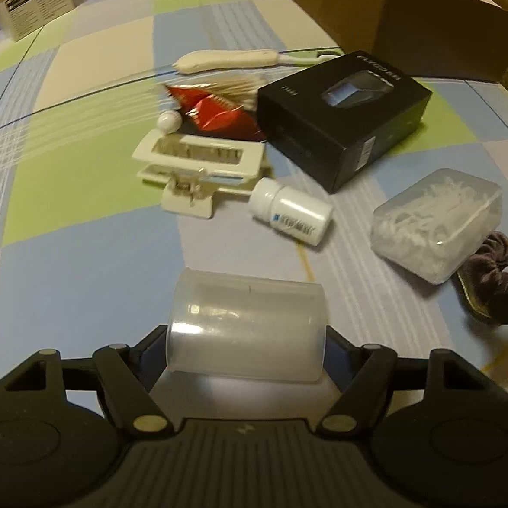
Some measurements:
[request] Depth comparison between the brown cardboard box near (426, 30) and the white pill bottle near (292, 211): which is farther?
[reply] That's the brown cardboard box.
